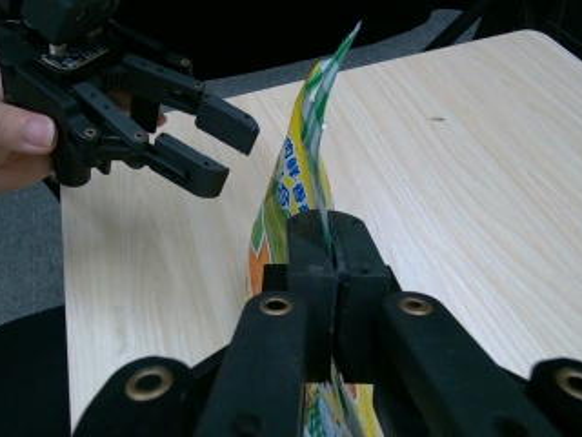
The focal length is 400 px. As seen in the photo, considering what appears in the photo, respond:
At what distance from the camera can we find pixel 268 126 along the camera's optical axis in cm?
41.1

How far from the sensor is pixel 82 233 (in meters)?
0.34

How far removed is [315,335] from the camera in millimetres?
81

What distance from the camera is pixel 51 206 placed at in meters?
1.11

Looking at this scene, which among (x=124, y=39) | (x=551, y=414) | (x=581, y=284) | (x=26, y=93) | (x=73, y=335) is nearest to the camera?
(x=551, y=414)

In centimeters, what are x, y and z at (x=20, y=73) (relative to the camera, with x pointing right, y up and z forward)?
(-13.0, 6.9, 18.7)

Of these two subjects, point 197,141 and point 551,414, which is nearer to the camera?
point 551,414

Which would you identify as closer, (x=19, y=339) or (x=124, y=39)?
(x=124, y=39)

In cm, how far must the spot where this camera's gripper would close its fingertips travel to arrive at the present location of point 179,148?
11.7

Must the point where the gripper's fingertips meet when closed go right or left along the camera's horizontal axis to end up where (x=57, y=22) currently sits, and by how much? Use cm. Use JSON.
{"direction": "left", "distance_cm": 11.8}

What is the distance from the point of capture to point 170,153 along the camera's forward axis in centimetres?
20.0

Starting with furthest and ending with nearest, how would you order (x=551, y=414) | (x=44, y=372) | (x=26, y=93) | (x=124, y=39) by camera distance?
(x=44, y=372) > (x=124, y=39) > (x=26, y=93) > (x=551, y=414)

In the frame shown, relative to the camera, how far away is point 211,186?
0.21m

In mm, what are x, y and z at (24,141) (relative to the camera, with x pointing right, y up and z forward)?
(-133, 39, 194)

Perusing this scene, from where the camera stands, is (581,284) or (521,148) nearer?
(581,284)

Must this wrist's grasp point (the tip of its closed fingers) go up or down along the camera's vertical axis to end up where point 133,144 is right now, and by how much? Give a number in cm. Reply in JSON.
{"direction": "up", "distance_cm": 4.3}

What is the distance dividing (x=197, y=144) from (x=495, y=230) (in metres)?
0.29

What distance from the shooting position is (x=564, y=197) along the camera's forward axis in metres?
0.36

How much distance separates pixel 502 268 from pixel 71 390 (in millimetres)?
333

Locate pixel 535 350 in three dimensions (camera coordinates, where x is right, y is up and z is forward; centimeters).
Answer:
(17.4, -9.4, 28.1)

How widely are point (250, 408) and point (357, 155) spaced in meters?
0.36

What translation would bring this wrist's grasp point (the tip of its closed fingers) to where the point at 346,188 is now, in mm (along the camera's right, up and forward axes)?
(43, 34, 252)

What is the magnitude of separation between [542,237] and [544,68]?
25.1cm

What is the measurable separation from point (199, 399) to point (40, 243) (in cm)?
117.7

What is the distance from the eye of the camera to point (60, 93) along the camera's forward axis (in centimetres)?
18.7

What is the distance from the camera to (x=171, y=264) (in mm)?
321

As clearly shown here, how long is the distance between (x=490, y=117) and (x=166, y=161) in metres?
0.36
